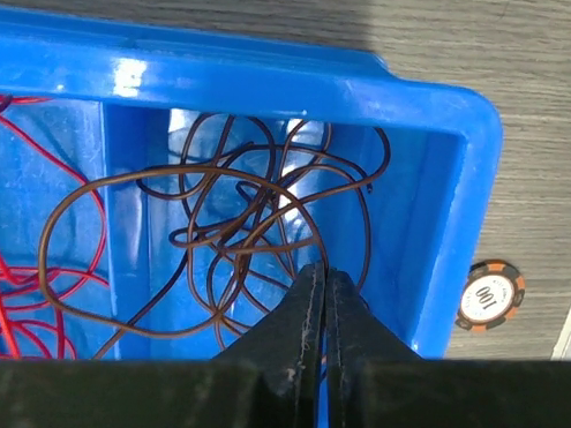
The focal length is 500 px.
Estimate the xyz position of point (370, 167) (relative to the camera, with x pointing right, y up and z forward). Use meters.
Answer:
(0.031, 0.016, 0.175)

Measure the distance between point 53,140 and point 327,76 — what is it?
0.121 metres

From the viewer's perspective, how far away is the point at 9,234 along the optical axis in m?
0.198

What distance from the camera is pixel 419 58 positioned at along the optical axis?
0.186 meters

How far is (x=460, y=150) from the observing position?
0.113 meters

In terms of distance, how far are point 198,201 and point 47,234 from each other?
51mm

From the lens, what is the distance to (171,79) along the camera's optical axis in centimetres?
10.0

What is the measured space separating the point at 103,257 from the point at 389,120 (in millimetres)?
141

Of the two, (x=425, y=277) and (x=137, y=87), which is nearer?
(x=137, y=87)

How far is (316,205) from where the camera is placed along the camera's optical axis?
0.201 metres

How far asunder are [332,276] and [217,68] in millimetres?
62

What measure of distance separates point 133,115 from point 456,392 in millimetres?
159

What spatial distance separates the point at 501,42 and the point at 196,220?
0.137m

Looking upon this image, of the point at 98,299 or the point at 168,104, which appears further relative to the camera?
the point at 98,299

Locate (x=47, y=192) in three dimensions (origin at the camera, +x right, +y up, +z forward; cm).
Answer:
(-8.7, 0.8, 19.2)

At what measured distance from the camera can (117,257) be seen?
18.7cm

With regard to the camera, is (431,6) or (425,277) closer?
(425,277)

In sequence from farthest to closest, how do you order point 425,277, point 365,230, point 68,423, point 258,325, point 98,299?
1. point 98,299
2. point 365,230
3. point 425,277
4. point 258,325
5. point 68,423

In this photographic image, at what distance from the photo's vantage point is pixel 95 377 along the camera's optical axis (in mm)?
35

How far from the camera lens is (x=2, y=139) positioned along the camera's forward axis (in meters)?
0.182

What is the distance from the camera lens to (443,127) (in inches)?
4.27

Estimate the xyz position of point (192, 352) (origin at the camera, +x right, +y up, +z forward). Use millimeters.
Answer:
(-42, -63, 230)

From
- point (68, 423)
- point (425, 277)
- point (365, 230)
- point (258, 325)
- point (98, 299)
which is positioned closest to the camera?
point (68, 423)
